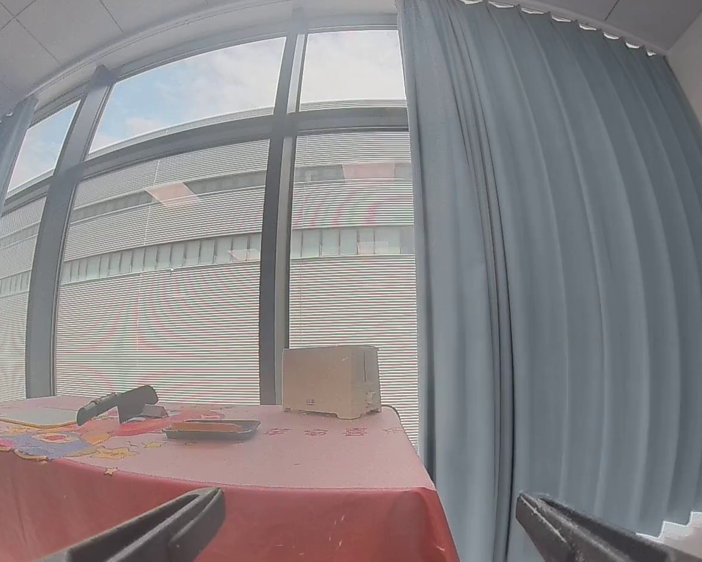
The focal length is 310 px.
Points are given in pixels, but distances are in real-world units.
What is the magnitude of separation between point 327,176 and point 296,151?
0.648ft

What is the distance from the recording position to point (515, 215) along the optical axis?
108.7 cm

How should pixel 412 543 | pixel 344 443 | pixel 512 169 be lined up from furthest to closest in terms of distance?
pixel 512 169, pixel 344 443, pixel 412 543

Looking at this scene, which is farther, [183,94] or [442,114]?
[183,94]

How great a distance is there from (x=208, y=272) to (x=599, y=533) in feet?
4.557

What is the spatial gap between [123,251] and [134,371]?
0.563m

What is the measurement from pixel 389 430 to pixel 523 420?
0.684 m

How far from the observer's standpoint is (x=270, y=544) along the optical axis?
219mm

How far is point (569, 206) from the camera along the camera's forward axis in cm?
111.3

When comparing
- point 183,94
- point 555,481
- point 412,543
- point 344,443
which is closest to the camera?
point 412,543

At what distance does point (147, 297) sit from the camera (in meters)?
1.267

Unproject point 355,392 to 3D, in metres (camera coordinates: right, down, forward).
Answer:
(0.008, 0.234, 0.629)

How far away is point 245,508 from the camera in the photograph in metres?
0.234

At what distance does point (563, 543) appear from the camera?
2.10 inches

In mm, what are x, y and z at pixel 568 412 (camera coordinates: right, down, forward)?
(795, 451, 911)

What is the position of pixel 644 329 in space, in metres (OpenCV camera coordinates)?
(1.200, 0.143, 0.959)

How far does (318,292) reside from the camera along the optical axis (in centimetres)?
121.1

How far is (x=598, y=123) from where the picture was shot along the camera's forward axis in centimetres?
119.9

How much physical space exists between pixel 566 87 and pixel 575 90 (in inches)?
2.16

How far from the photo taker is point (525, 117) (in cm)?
120.3

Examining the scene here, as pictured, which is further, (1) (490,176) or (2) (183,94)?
(2) (183,94)

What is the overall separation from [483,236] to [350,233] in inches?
19.94

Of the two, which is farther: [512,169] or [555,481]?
[512,169]
